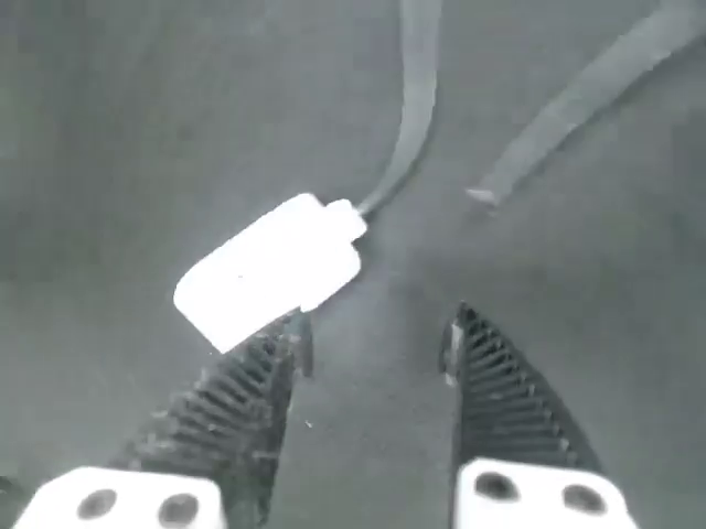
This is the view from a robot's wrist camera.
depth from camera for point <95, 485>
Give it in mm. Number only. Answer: 73
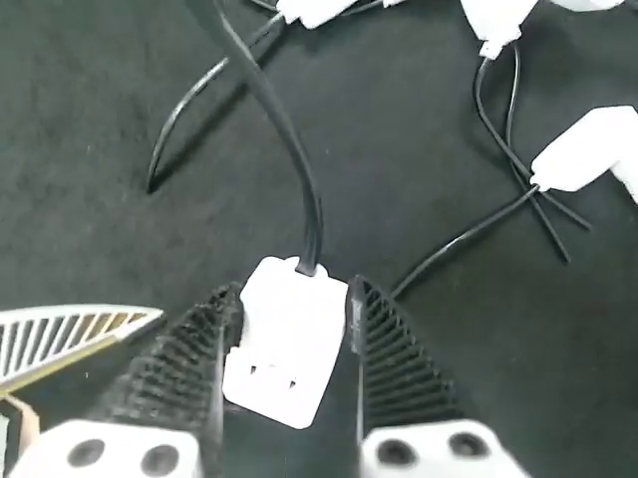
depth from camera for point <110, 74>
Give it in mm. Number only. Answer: 248
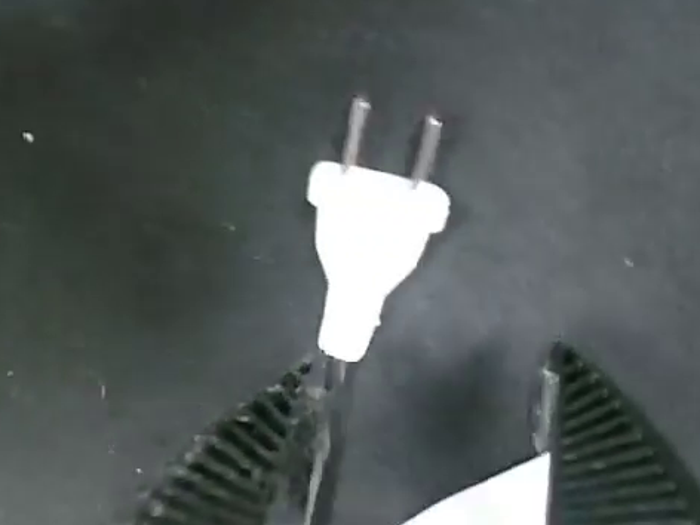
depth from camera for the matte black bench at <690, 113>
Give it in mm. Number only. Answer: 120
